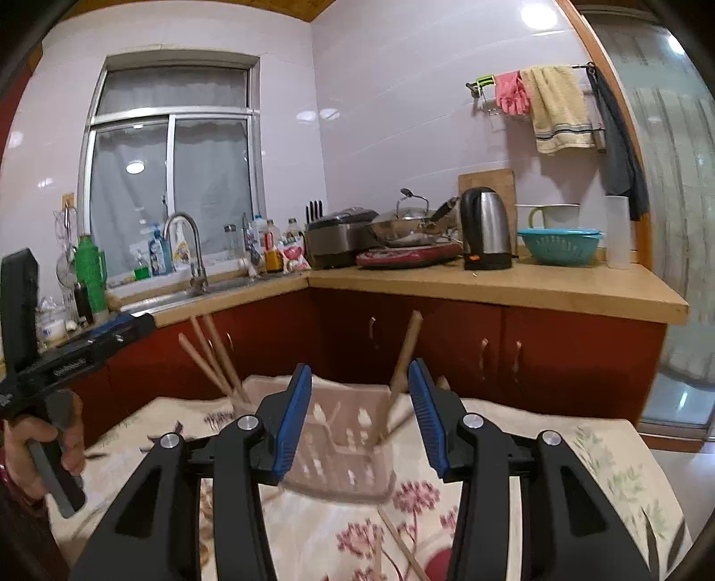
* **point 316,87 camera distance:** 60 in
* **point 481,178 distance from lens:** 37 in
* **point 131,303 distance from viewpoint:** 38 in
